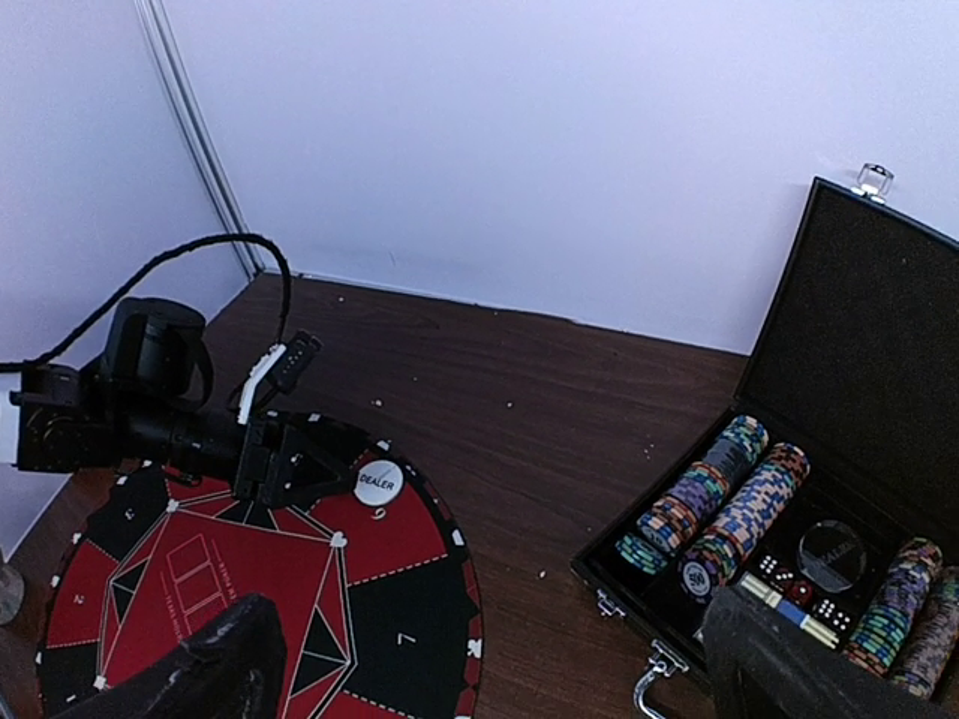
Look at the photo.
Where, left or right, would the black case at (862, 345) be in a top-bottom flipped copy of the picture?
a. right b. left
Answer: a
To approach the striped chip rows at (705, 495) from its side facing toward the gripper, should you come in from the right or left, in the camera's view?
a. left b. right
Answer: a
When packing items in order from the camera's right side to its left side, would the gripper be packed before the striped chip rows at (705, 495)?
a. yes b. no
Answer: b
